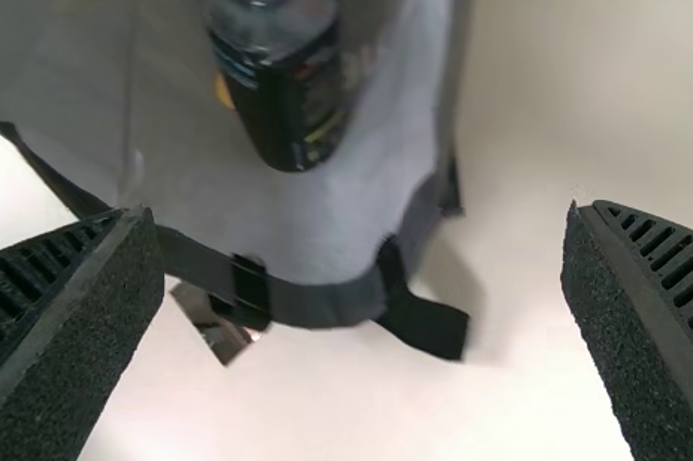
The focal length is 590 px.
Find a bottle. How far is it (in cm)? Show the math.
Position in the image: (272, 18)
Edges: (217, 62), (338, 44)
Size in the image = sqrt((338 - 217)^2 + (62 - 44)^2) = 122 px
Physical size: about 7.0 cm
Distance from the camera = focal length * physical size / size in the image = 590 * 7.0 / 122 = 33.9 cm
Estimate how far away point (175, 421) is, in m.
0.371
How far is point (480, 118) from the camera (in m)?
0.417
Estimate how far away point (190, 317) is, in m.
0.396
